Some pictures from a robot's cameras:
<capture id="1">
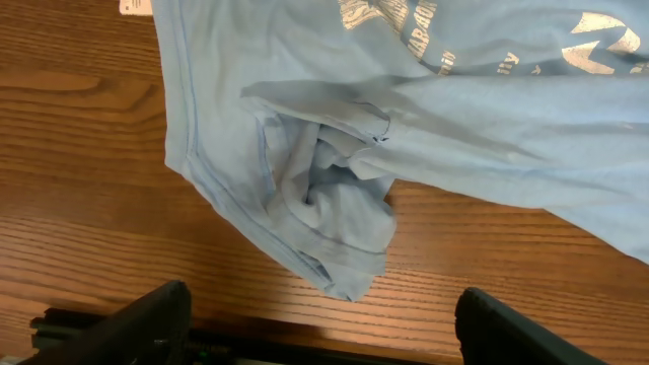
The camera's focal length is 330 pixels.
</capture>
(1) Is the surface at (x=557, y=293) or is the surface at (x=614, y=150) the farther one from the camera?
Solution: Probably the surface at (x=557, y=293).
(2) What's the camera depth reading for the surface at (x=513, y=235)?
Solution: Depth: 9.8 in.
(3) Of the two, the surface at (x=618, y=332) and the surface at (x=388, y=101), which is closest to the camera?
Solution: The surface at (x=388, y=101) is in front.
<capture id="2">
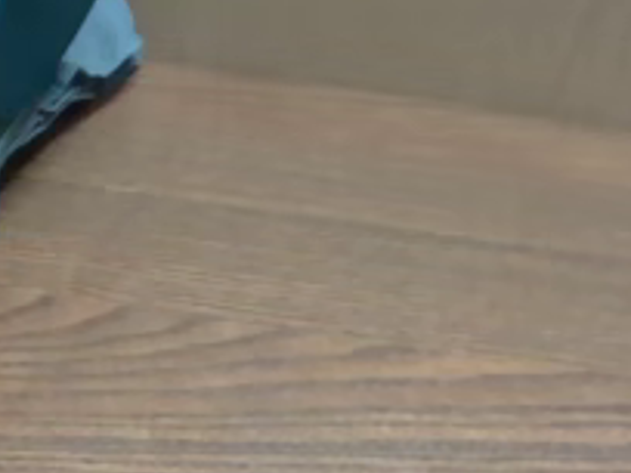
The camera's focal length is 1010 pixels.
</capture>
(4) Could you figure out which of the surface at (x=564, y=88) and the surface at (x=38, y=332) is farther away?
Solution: I think the surface at (x=564, y=88).
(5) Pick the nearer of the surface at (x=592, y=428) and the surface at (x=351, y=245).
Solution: The surface at (x=592, y=428) is closer.
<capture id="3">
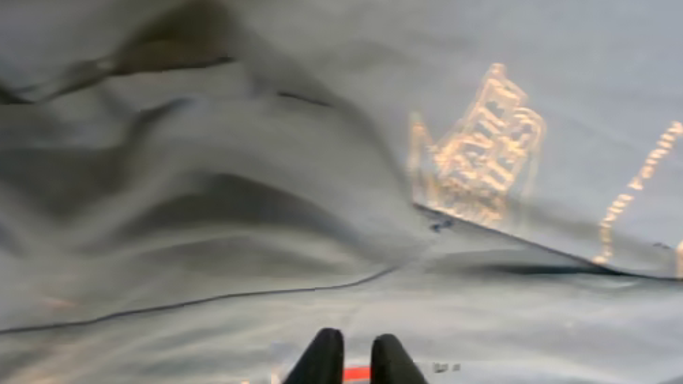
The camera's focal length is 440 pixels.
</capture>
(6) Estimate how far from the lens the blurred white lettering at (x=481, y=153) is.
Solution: Estimated at 6.8 in.
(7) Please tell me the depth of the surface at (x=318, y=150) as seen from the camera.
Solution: 6.5 in or so.
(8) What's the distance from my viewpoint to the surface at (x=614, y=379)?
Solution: Estimated at 10.3 in.
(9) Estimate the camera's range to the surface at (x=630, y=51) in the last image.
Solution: Roughly 6.2 in.
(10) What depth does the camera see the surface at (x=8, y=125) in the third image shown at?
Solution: The surface at (x=8, y=125) in the third image shown sits about 6.0 in away.
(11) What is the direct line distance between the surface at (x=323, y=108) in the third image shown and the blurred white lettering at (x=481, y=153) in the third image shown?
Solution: It comes to 2.6 in.
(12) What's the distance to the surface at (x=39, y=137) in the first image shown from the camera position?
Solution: Depth: 10.0 in.
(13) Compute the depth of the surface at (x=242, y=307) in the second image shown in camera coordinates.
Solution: Around 16.3 in.
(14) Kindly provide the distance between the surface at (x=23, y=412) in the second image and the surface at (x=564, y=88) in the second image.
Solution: 16.7 in or so.
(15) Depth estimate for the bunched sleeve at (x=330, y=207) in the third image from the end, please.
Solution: It's roughly 8.2 in from the lens.
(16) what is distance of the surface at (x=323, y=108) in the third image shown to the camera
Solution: 6.2 in from the camera.
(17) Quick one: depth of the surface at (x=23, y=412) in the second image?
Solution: Around 13.2 in.
